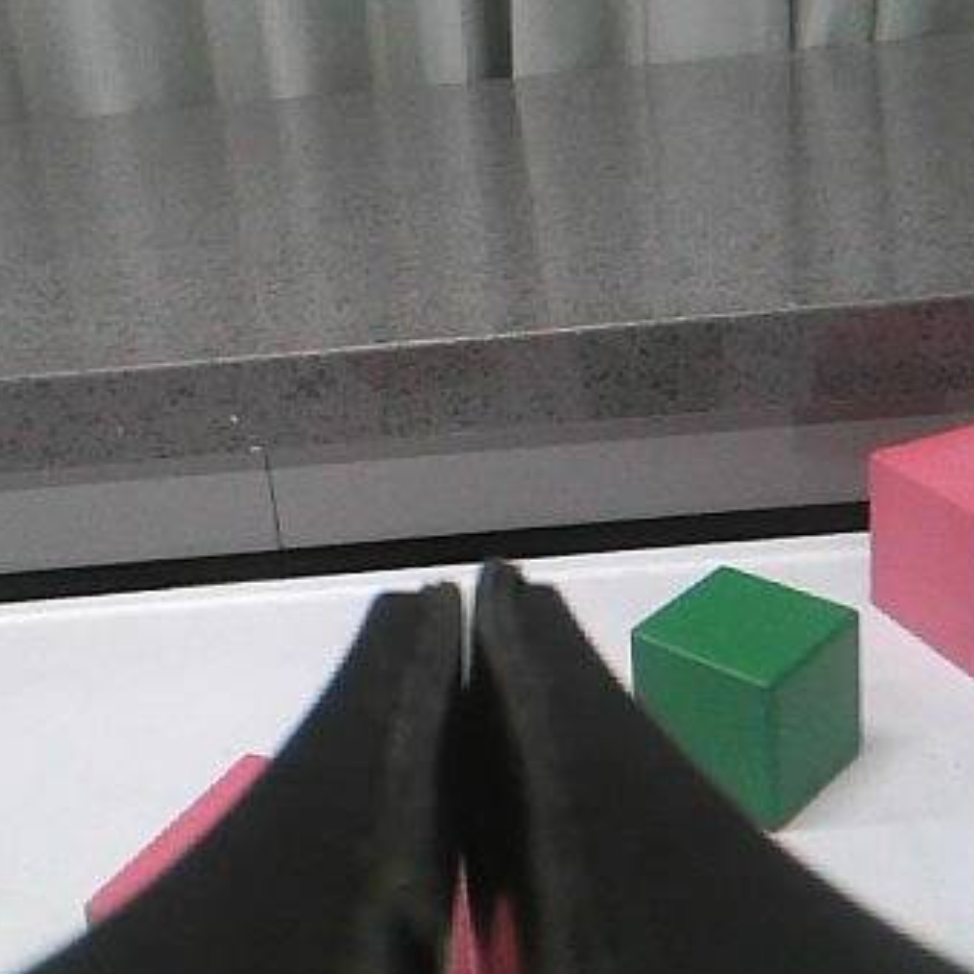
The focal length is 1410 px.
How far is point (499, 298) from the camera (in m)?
0.57
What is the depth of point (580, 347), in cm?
53.0
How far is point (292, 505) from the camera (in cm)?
57.0
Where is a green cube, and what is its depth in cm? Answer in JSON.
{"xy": [744, 661], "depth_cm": 39.7}
